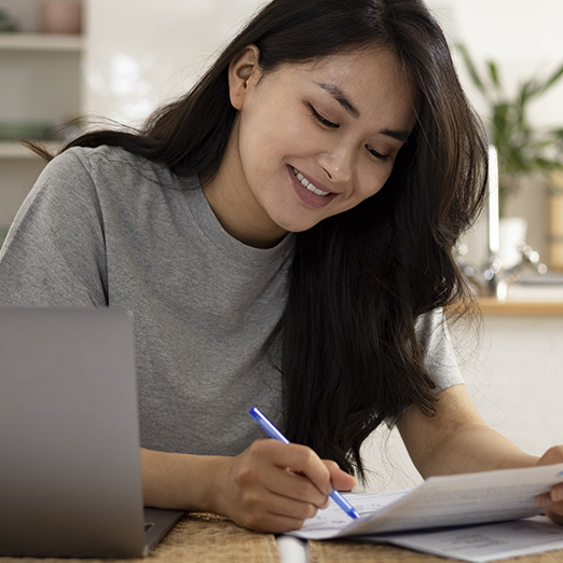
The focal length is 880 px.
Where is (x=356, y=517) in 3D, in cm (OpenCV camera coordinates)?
(7, 21, 81)

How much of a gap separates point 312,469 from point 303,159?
1.54ft

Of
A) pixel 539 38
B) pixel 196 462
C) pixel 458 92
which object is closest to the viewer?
pixel 196 462

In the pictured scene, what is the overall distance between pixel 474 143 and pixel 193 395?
509 millimetres

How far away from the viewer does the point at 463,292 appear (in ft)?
4.26

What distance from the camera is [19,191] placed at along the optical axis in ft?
12.0

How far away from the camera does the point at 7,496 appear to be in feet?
2.27

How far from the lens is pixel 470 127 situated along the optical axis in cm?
118

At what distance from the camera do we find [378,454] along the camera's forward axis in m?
1.96

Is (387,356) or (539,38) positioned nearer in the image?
(387,356)

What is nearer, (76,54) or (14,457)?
(14,457)

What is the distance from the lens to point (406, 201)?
4.19 feet

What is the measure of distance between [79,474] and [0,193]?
3.18m

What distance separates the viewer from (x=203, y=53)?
3.43 m

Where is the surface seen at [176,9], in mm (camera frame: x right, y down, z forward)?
(-422, -1092, 3479)

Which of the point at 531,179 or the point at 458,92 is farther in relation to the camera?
the point at 531,179

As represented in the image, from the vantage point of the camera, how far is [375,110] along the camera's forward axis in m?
1.07

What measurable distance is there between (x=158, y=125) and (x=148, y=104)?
226 cm

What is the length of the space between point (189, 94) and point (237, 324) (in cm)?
35

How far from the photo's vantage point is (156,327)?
1.16 metres

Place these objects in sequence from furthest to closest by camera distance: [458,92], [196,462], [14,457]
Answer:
1. [458,92]
2. [196,462]
3. [14,457]

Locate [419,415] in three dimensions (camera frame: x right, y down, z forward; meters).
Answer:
(0.19, 0.18, 1.22)

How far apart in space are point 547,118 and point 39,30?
2120 mm
